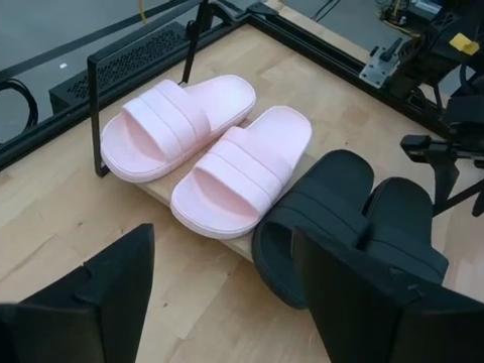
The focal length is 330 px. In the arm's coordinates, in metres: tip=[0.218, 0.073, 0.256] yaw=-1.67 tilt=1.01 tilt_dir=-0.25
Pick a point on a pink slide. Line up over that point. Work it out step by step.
Pink slide: at (171, 120)
Going straight down, the gripper lands: below the image
Error right in the image ≈ -0.003 m
Error up in the image ≈ 0.239 m
Image right, in the arm's axes = (cos(yaw), sin(yaw)) = (cos(-1.67), sin(-1.67)) = (-0.099, -0.995)
Image up, in the arm's axes = (-sin(yaw), cos(yaw)) = (0.995, -0.099)
Move = error right * image right + error up * image up = -0.003 * (-0.099, -0.995) + 0.239 * (0.995, -0.099) = (0.238, -0.021) m
New position = tip + move = (0.218, 0.073) + (0.238, -0.021) = (0.456, 0.052) m
Distance to move = sqrt(0.238^2 + (-0.021)^2) = 0.239 m
Lined up before moving (within 0.02 m)? 0.239 >= 0.02, so no
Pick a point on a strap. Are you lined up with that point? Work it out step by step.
Strap: at (212, 165)
Going straight down, the gripper lands: below the image
Error right in the image ≈ 0.048 m
Error up in the image ≈ 0.191 m
Image right, in the arm's axes = (cos(yaw), sin(yaw)) = (cos(-1.67), sin(-1.67)) = (-0.099, -0.995)
Image up, in the arm's axes = (-sin(yaw), cos(yaw)) = (0.995, -0.099)
Move = error right * image right + error up * image up = 0.048 * (-0.099, -0.995) + 0.191 * (0.995, -0.099) = (0.185, -0.067) m
New position = tip + move = (0.218, 0.073) + (0.185, -0.067) = (0.403, 0.006) m
Distance to move = sqrt(0.185^2 + (-0.067)^2) = 0.197 m
Lined up (within 0.02 m)? 0.197 >= 0.02, so no
